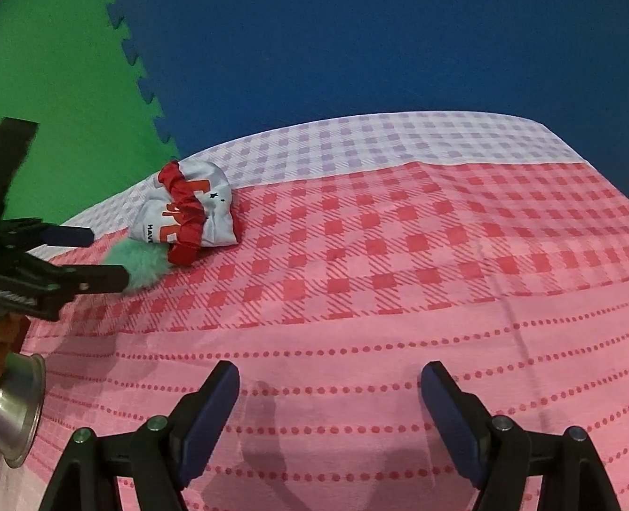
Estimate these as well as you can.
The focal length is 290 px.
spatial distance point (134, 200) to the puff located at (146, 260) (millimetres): 230
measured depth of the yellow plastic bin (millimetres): Not in frame
